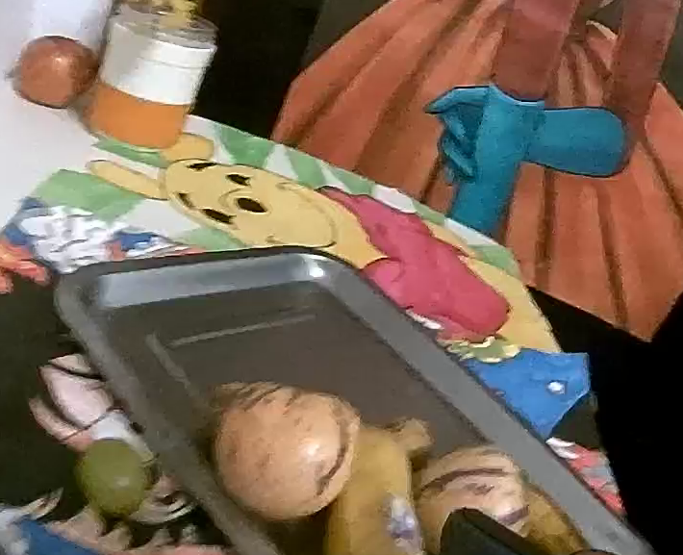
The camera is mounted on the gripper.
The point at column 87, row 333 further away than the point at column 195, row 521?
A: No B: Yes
B
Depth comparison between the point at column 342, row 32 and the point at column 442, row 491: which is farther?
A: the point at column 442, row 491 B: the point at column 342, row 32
B
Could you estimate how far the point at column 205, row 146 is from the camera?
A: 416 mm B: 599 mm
B
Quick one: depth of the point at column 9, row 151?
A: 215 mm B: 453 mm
B
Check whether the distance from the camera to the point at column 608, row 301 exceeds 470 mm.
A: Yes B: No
A
